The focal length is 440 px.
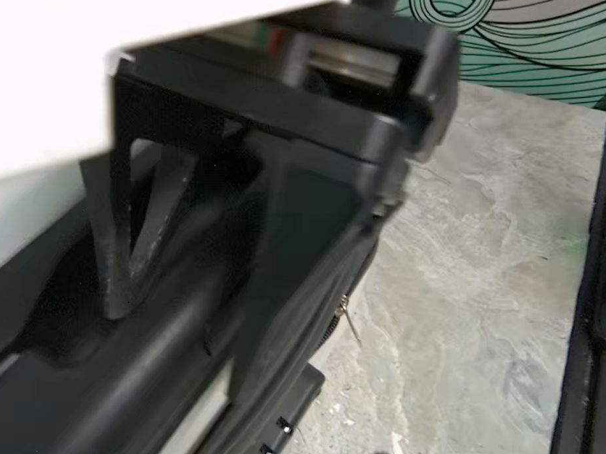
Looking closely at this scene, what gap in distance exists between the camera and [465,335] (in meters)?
0.38

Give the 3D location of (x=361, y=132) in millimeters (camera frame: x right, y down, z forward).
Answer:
(12, -19, 96)

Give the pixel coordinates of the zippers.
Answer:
[330, 321]

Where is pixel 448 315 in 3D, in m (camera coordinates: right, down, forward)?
(0.114, 0.067, 0.387)

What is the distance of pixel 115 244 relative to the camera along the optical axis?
0.11 m

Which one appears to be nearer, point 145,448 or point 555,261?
point 145,448

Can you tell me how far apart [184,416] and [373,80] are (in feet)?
0.32

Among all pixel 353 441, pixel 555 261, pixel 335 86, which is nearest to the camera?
pixel 335 86

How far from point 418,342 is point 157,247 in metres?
0.29

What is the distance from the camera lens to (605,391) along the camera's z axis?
35.3 cm

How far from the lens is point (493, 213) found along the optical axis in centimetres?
46.5

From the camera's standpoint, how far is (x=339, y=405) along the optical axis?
334mm

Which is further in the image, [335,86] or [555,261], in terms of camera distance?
[555,261]

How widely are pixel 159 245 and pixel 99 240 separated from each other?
0.02 meters

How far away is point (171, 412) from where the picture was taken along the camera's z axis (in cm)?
12.0

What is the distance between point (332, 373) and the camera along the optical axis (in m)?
0.35

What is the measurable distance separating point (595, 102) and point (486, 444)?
0.50 metres

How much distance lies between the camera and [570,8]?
0.59 m
